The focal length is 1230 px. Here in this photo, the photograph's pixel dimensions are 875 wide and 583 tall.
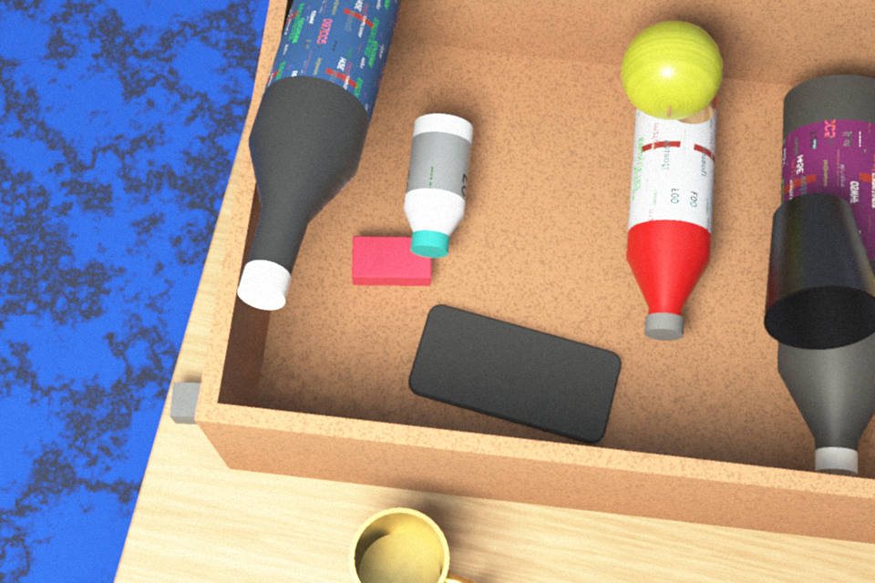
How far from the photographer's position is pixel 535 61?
1.069m

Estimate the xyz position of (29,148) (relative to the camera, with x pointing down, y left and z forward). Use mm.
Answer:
(-240, 681, 2053)

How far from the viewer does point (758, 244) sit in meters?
1.020

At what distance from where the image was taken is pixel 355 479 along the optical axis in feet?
3.057

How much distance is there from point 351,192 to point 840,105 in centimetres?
39.8

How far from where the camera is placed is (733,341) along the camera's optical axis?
992 mm

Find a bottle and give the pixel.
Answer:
(437,181)

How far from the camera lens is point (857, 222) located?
0.933 metres

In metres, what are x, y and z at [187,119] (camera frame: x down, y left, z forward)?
(-0.290, 0.423, 2.078)

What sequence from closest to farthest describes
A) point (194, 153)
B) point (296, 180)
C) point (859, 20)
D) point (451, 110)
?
point (296, 180), point (859, 20), point (451, 110), point (194, 153)

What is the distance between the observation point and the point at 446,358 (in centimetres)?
97.2

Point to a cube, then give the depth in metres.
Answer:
(184, 403), 0.939 metres

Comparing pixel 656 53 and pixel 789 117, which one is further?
pixel 789 117

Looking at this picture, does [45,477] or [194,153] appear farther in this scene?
[194,153]

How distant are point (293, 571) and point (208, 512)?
0.080 meters

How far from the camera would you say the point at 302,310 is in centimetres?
99.0

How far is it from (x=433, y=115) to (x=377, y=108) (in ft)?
0.289

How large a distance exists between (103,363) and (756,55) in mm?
1246

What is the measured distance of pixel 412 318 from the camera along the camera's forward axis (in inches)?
39.00
